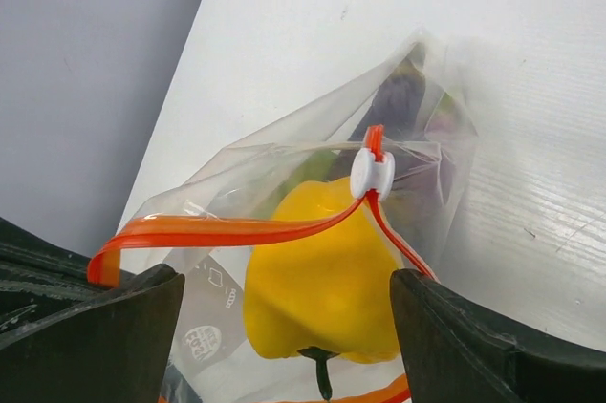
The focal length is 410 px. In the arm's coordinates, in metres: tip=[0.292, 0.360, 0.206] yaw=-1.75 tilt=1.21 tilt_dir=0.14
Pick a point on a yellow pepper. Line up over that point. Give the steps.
Yellow pepper: at (318, 314)
Spot straight below the gripper: (311, 280)
Offset right in the picture ≈ 0.000 m
Offset up in the picture ≈ -0.013 m
Picture right, in the arm's axes = (cos(yaw), sin(yaw)) = (cos(-1.75), sin(-1.75)) = (-0.178, -0.984)
Picture up, in the arm's axes = (-sin(yaw), cos(yaw)) = (0.984, -0.178)
Move = offset right × picture right + offset up × picture up = 0.000 × (-0.178, -0.984) + (-0.013) × (0.984, -0.178) = (-0.013, 0.002) m
Goal = tip + move = (0.292, 0.360) + (-0.013, 0.002) = (0.279, 0.362) m
Length of the move = √((-0.013)² + 0.002²) = 0.013 m
Lined up before the move (within 0.02 m)? 0.013 < 0.02, so yes
